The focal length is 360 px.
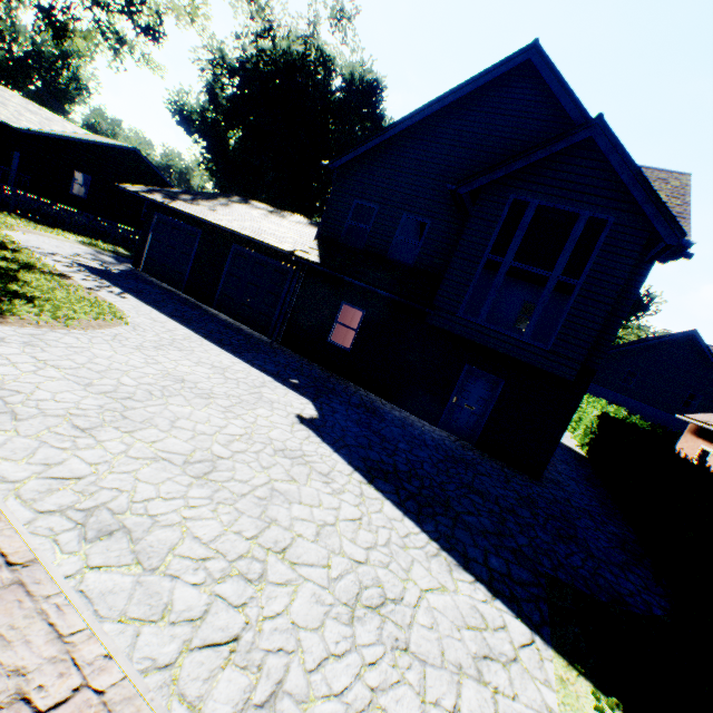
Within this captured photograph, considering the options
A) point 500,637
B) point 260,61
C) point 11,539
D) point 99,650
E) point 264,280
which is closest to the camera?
point 99,650

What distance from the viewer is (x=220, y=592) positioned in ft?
10.9

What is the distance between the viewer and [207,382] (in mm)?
7863

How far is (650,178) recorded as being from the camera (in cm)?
1244

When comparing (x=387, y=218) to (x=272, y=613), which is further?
(x=387, y=218)

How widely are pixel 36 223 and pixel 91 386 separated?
1982 cm

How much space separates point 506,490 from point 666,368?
117 feet

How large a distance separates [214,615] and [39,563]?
4.93 feet

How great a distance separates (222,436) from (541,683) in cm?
520

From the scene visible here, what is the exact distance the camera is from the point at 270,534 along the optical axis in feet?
14.0

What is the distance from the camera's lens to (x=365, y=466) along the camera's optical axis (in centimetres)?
696

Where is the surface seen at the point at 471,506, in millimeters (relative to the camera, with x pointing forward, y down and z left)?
(7078, 2975, -2289)

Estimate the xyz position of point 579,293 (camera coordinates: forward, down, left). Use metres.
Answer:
(8.90, -1.57, -5.58)

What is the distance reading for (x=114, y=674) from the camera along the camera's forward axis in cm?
246

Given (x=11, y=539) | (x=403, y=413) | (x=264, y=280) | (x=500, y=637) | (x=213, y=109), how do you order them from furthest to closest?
1. (x=213, y=109)
2. (x=264, y=280)
3. (x=403, y=413)
4. (x=500, y=637)
5. (x=11, y=539)

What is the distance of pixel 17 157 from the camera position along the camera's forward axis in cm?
2342

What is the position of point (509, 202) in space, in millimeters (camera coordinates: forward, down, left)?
(9594, -4152, -4122)

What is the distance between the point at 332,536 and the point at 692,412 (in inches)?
1645

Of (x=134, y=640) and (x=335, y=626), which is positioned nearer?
(x=134, y=640)

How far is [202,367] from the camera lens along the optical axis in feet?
28.3

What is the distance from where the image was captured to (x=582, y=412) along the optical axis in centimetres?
2077

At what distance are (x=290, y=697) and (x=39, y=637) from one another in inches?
72.5

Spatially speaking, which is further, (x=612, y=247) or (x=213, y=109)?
(x=213, y=109)
